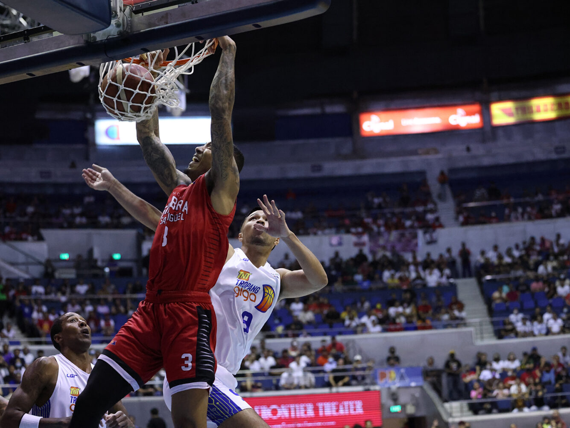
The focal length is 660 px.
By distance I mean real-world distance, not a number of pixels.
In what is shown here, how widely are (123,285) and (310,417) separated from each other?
8671mm

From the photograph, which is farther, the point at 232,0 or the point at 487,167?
the point at 487,167

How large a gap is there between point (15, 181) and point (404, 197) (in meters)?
15.8

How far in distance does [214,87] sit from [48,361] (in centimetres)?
233

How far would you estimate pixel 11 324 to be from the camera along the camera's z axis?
1810 centimetres

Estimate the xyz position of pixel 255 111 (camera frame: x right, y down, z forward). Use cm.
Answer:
(-126, -442, 2865)

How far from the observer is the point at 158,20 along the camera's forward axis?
344cm

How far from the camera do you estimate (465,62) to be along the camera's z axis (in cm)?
2754

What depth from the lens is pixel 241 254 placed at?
4.63 meters

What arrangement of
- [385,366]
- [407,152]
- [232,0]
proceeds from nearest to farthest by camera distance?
[232,0] < [385,366] < [407,152]

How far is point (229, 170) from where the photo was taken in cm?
358

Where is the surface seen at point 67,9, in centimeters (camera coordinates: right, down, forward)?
(-107, -101, 324)

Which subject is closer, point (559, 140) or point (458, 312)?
point (458, 312)

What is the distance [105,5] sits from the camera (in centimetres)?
340

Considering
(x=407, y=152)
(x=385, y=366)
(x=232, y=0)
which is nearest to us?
(x=232, y=0)

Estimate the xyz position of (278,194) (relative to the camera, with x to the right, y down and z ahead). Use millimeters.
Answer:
(-297, -849, 28626)

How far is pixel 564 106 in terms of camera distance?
2768cm

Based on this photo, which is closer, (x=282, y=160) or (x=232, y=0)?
(x=232, y=0)

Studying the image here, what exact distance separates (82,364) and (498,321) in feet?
54.0

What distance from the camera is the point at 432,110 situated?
28339mm

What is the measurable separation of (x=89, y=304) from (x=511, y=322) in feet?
39.9

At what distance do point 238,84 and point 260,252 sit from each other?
24244 mm

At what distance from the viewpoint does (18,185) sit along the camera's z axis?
26758 millimetres
